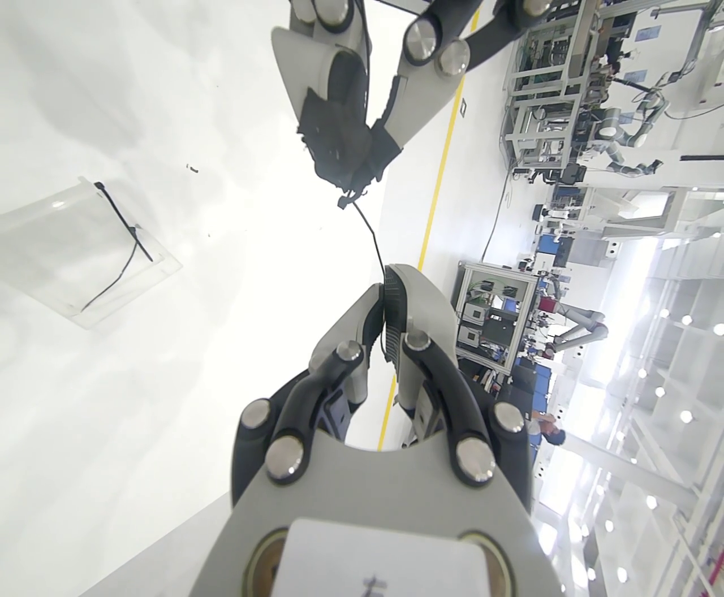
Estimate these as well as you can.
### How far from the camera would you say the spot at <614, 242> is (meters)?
Somewhere near 5.15 m.

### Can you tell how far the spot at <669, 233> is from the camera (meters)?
Looks like 4.45 m.

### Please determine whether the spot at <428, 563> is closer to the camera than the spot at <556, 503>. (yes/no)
Yes

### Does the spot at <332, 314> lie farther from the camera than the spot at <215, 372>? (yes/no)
Yes

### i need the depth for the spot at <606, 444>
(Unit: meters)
About 4.89 m from the camera.

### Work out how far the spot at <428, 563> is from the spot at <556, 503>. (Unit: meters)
roughly 7.51 m

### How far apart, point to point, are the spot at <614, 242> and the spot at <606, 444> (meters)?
I get 3.98 m.

